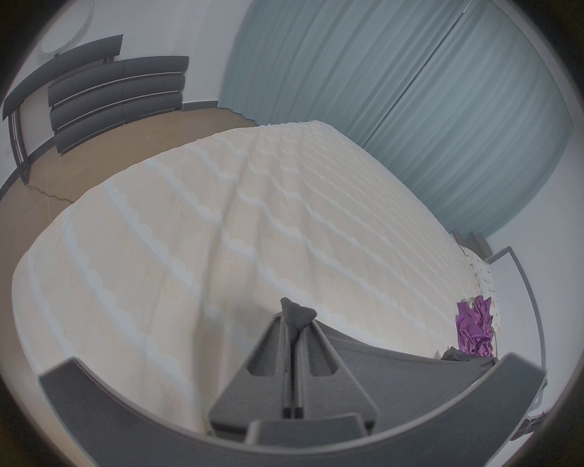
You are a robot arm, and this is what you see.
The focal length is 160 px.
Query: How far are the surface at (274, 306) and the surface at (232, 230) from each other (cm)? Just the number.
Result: 10.5
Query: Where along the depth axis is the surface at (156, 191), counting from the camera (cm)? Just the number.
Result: 16.7
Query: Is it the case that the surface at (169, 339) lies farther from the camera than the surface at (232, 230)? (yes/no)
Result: no
